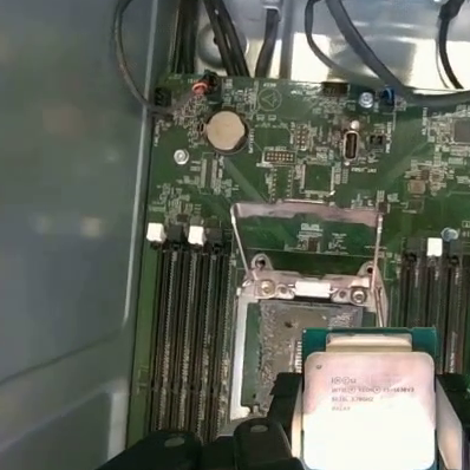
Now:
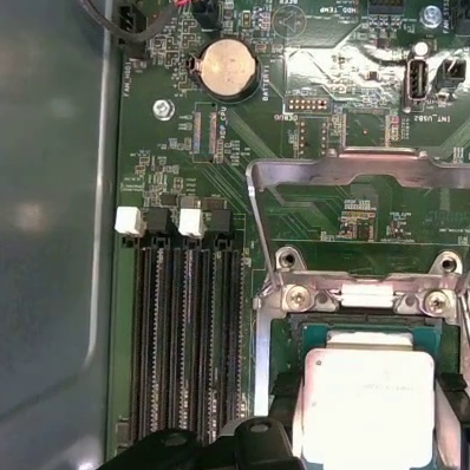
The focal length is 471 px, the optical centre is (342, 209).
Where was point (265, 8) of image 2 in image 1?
[253, 89]
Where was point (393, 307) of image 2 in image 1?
[330, 298]
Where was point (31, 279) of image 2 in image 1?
[95, 267]
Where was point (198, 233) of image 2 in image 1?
[201, 242]
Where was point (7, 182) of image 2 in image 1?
[86, 208]
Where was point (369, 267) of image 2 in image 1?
[316, 270]
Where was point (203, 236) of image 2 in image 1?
[204, 244]
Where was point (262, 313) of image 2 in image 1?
[242, 298]
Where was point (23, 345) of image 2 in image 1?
[88, 308]
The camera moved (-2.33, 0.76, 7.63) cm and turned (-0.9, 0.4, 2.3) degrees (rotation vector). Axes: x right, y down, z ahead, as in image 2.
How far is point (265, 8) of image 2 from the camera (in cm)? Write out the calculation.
In image 1: (253, 89)
Lens distortion: small
Without the rotation = (253, 89) rotated by (0.9, -0.4, -2.3) degrees = (244, 85)
Shift in y = 85 - 8 = 77 px
Pixels from centre = 85 - 209 = -124 px
Depth = (focal length * move down - pixels from centre * move ahead) / shift = (471 * 0.76 - (-124) * 7.63) / 77 = (357.96 - (-946.12)) / 77 = 1304.08 / 77 = 16.9 cm
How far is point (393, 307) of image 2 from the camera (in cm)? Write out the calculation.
In image 1: (330, 298)
Lens distortion: small
Without the rotation = (330, 298) rotated by (0.9, -0.4, -2.3) degrees = (330, 291)
Shift in x = 330 - 393 = -63 px
Pixels from centre = 330 - 342 = -12 px
Depth = (focal length * move right - pixels from centre * move ahead) / shift = (471 * (-2.33) - (-12) * 7.63) / (-63) = (-1097.43 - (-91.56)) / (-63) = -1005.87 / (-63) = 16.0 cm
